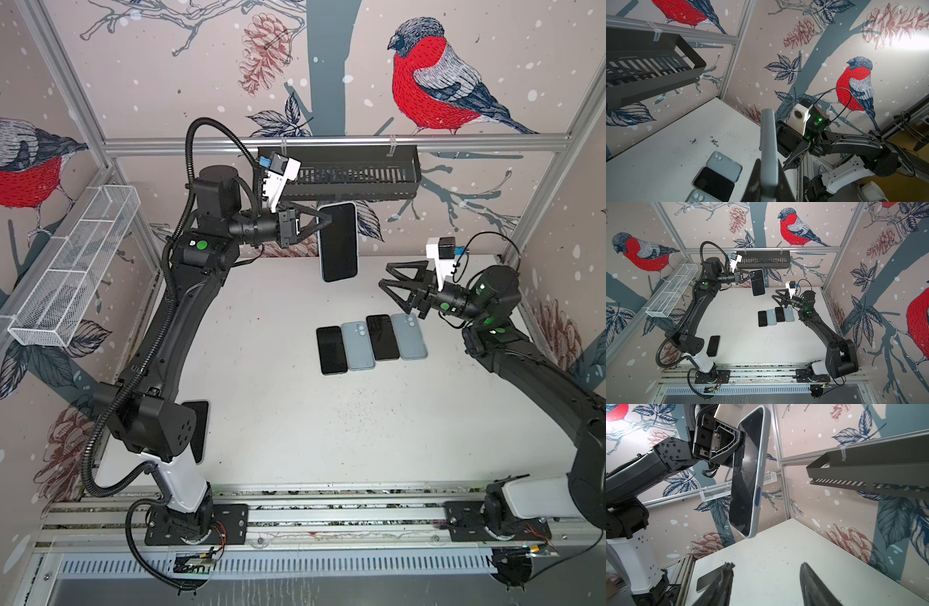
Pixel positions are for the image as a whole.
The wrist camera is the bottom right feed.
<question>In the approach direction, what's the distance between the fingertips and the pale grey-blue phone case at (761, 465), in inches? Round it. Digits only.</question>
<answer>3</answer>
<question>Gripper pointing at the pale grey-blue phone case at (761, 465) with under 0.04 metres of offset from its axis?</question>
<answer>Nope.</answer>
